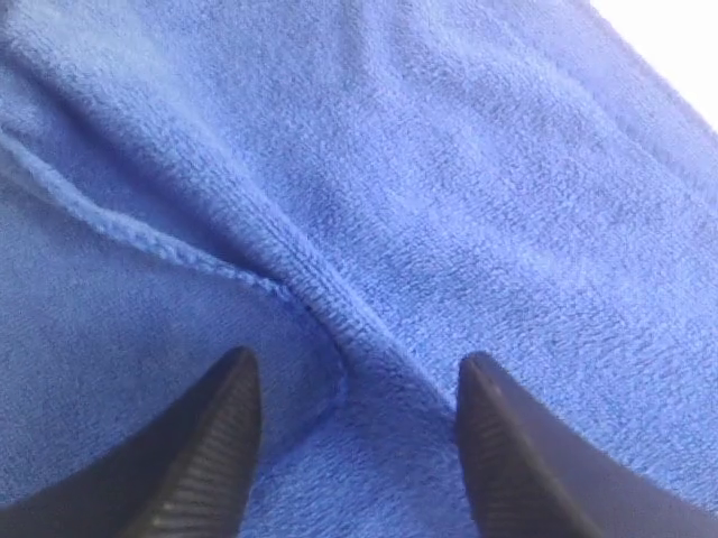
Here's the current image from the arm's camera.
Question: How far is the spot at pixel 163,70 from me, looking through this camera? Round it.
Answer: The spot at pixel 163,70 appears at a camera distance of 15 cm.

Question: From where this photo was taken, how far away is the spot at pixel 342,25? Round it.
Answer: Measured from the camera, the spot at pixel 342,25 is 17 cm away.

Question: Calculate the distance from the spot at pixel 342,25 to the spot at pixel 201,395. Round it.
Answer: In the real scene, the spot at pixel 342,25 and the spot at pixel 201,395 are separated by 12 cm, point to point.

